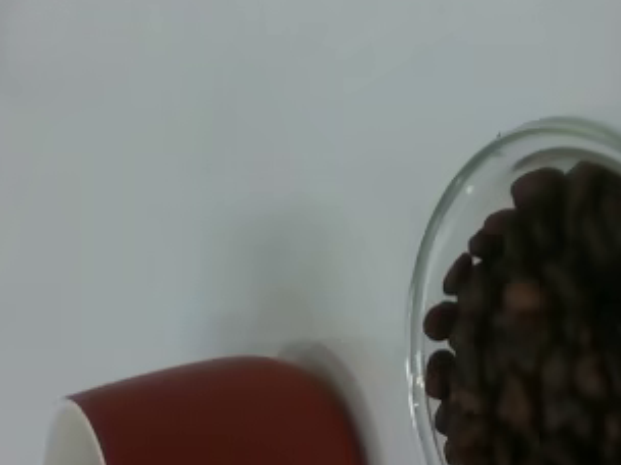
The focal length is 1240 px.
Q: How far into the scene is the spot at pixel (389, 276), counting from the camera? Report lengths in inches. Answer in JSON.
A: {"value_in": 15.3}
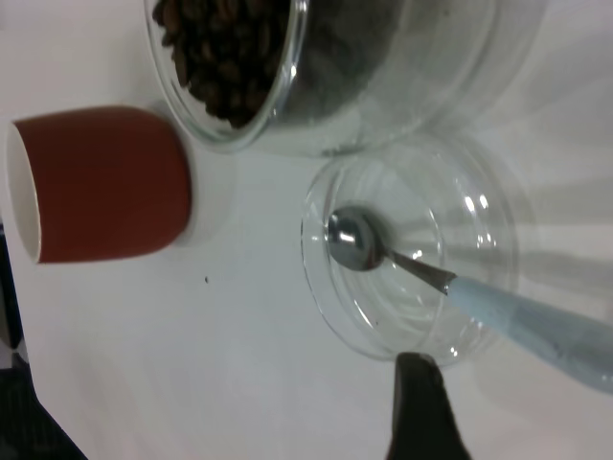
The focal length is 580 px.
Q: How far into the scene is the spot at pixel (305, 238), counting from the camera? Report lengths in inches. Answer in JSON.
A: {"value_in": 10.8}
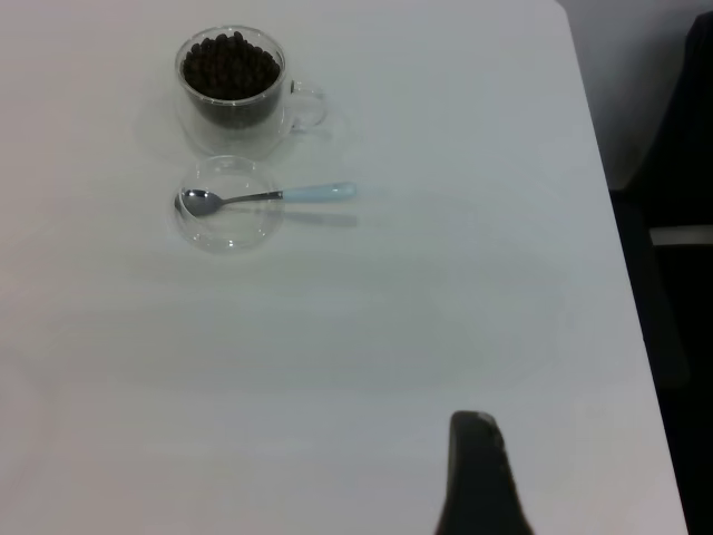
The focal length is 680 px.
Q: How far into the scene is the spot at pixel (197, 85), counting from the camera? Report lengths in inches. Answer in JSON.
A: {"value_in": 20.9}
